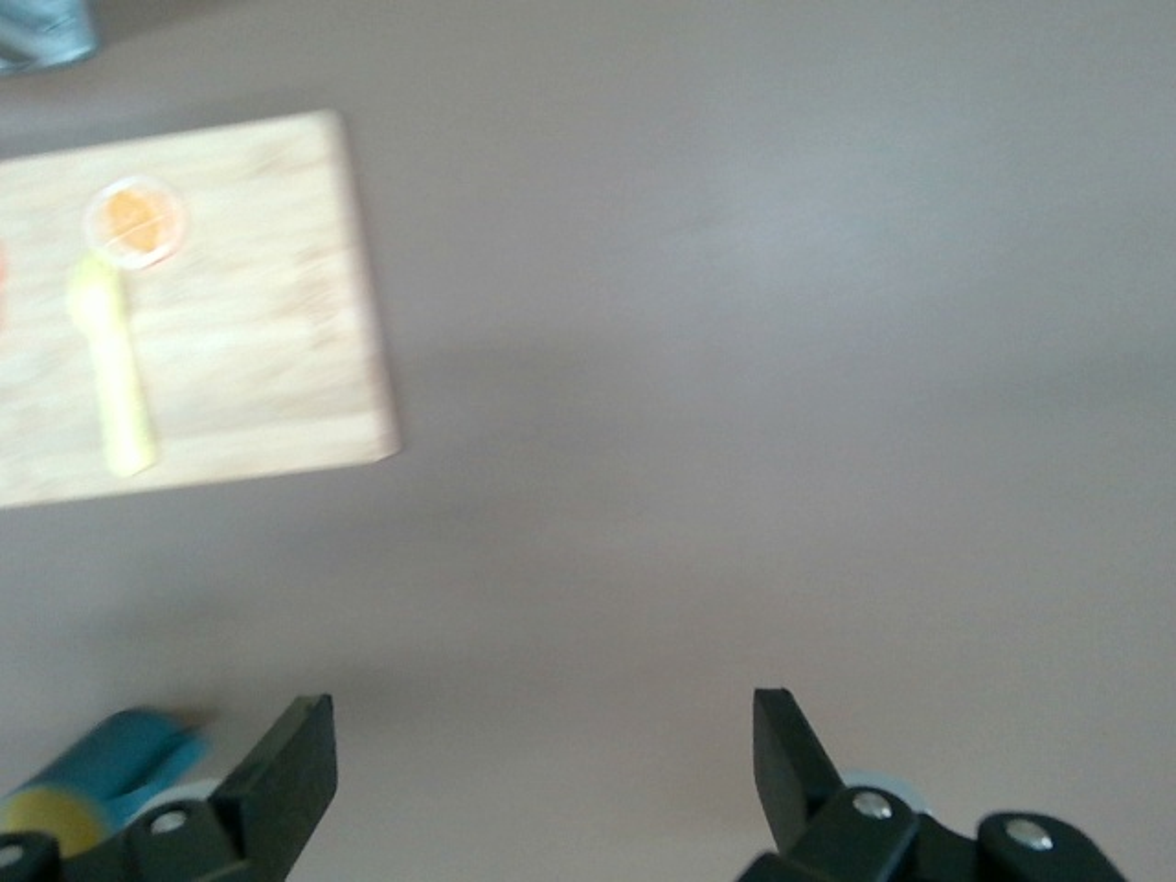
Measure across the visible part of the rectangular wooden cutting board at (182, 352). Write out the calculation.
Physical size ≈ 24.3 cm
Opposite edges: (155, 139), (199, 481)
Apparent size = √((199 − 155)² + (481 − 139)²) = 345 px
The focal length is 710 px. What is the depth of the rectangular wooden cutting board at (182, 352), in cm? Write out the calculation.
Depth = focal length × physical size ÷ apparent size = 710 × 24.3 ÷ 345 = 50.0 cm
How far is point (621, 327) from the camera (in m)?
0.51
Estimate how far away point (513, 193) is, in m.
0.49
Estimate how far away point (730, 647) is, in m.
0.55
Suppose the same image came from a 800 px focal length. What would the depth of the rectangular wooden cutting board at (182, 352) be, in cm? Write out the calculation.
Depth = focal length × physical size ÷ apparent size = 800 × 24.3 ÷ 345 = 56.3 cm
